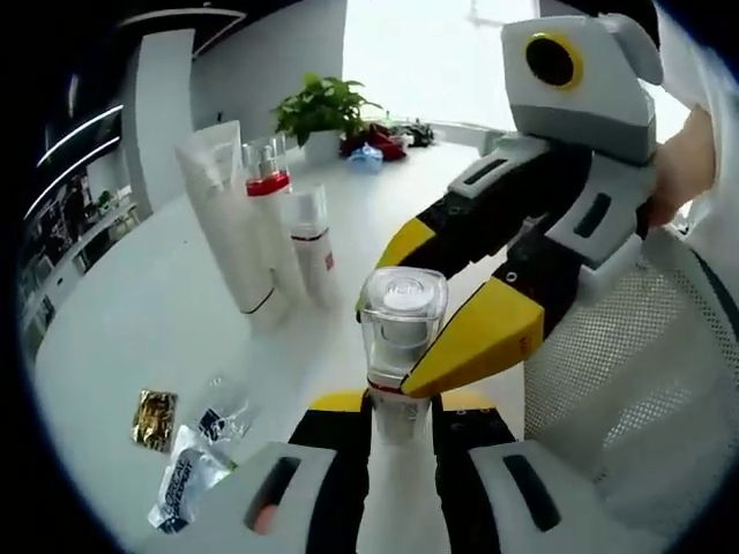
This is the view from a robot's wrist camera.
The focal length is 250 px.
Q1. How far does the potted plant near (316, 106) lie from the point of view of this shot (m)? A rough figure will do. Leave out the unit.
A1. 0.66

Q2. What's the depth to the red-collared pump bottle near (268, 191) (m)? A rough figure will do. Leave out the unit.
A2. 0.17

Q3. As seen in the photo, which lies farther from the camera: the point at (449, 133) or the small white bottle near (312, 245)?
A3. point at (449, 133)

